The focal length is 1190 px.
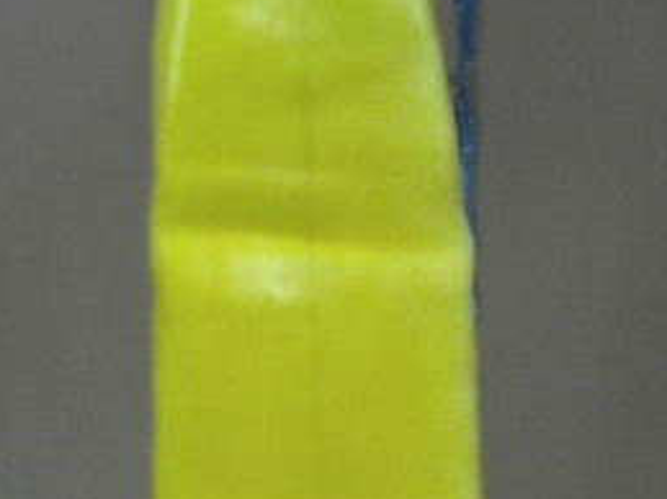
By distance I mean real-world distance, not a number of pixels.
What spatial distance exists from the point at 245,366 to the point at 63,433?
360 millimetres

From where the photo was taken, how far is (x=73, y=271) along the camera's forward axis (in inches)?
18.12

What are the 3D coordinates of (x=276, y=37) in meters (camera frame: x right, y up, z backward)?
(-0.006, 0.022, -0.123)

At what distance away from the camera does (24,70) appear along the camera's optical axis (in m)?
0.469

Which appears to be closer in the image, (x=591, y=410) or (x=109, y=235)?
(x=591, y=410)

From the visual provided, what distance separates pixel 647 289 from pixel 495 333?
0.161ft

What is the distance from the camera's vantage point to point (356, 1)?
125mm

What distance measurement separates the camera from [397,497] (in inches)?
4.77

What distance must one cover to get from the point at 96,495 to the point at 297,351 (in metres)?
0.357

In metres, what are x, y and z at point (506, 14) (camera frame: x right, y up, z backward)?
(0.056, 0.077, -0.392)

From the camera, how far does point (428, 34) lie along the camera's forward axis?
12.9cm

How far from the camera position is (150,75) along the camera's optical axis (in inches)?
17.56

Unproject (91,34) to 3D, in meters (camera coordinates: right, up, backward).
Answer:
(-0.094, 0.084, -0.456)

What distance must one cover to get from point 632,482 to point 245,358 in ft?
0.926

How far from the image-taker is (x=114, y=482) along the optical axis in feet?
1.487

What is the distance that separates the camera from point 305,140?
0.403 ft

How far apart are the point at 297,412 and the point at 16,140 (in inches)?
14.84

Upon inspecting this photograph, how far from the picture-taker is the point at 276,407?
0.120 metres
